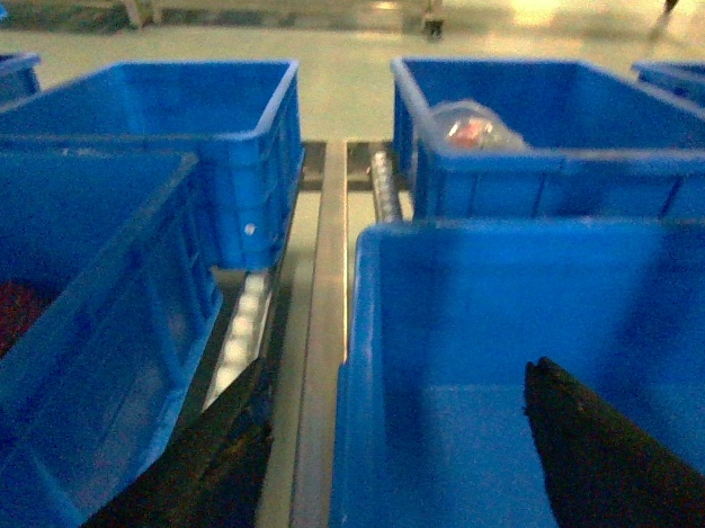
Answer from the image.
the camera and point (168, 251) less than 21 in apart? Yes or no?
Yes.
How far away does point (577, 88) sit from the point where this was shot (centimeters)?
79.4 cm.
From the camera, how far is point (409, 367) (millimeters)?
368 mm.
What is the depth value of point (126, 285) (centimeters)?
29.0 cm.
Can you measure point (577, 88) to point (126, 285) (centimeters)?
80.7 cm.
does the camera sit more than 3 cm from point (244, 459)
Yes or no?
Yes.
